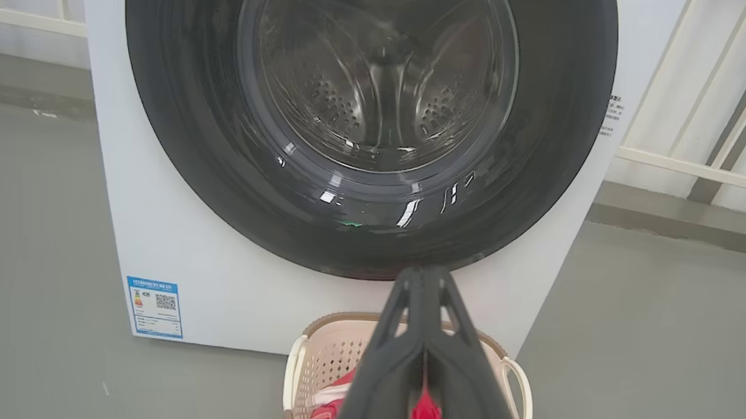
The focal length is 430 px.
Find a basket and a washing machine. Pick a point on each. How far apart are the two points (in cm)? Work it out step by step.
Basket: at (328, 349), depth ≈ 60.8 cm
Washing machine: at (374, 63), depth ≈ 49.1 cm
Difference across the image ≈ 36.8 cm
Depth difference = 60.8 - 49.1 = 11.7 cm
Distance = √(difference across the image² + depth difference²) = √(36.8² + 11.7²) = 38.6 cm
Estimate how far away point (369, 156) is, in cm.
54.5
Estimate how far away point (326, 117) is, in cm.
52.2
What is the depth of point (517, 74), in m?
0.456
